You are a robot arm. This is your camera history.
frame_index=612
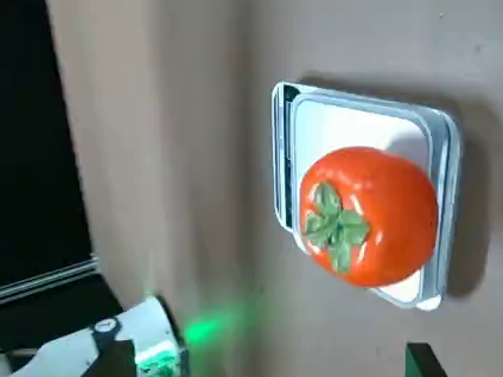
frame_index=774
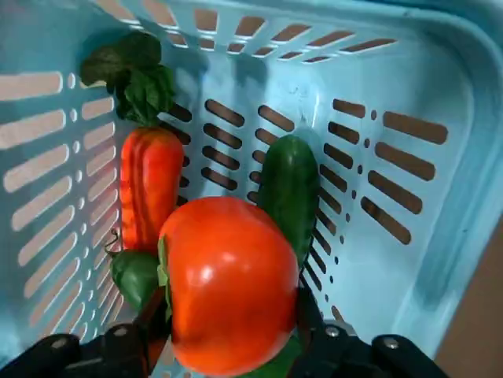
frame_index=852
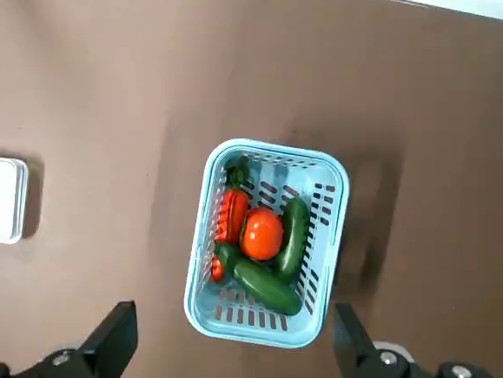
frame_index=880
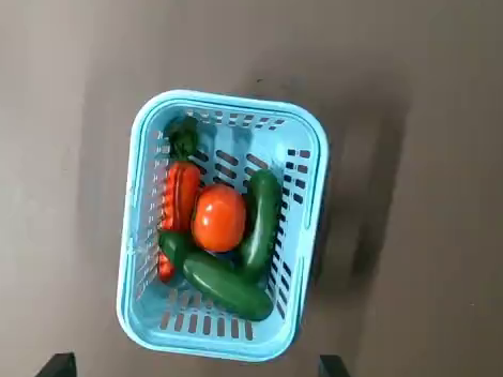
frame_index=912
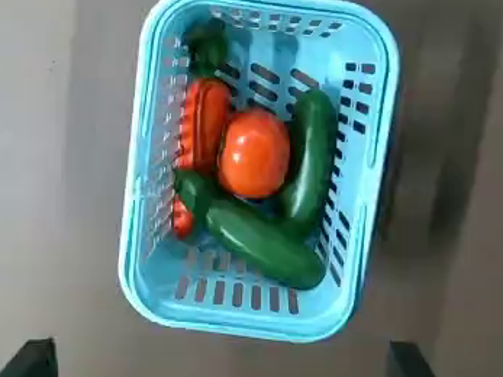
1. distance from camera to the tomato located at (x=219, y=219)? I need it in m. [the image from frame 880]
Around 0.499 m.
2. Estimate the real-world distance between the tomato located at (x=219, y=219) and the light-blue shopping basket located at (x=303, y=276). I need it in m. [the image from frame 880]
Approximately 0.125 m.
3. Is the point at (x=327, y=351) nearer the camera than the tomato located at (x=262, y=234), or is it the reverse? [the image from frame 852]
The tomato located at (x=262, y=234) sits closer.
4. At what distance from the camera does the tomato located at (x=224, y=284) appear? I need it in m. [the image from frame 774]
About 0.123 m.
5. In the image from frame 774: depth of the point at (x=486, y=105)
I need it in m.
It's roughly 0.108 m from the lens.
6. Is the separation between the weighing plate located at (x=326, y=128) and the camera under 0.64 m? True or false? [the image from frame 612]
true
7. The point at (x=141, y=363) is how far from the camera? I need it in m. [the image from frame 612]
The depth is 0.905 m.
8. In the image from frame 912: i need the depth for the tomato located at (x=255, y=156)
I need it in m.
Looks like 0.513 m.
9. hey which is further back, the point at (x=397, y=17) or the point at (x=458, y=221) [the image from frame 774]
The point at (x=458, y=221), by depth.
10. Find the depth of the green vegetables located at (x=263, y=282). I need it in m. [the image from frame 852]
That's 0.532 m.
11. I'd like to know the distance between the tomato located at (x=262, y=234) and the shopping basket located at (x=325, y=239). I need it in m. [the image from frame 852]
Best guess: 0.101 m.
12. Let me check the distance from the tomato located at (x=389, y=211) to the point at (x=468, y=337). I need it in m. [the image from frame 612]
Roughly 0.152 m in a straight line.
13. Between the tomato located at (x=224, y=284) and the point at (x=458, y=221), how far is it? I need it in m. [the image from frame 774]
Around 0.099 m, point to point.
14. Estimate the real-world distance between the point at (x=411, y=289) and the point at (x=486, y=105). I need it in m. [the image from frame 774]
Around 0.087 m, point to point.
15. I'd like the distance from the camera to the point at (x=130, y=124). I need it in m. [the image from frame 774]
0.219 m, roughly.
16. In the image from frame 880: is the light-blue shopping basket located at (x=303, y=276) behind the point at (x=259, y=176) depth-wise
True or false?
false
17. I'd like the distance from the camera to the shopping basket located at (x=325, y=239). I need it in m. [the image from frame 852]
That's 0.490 m.
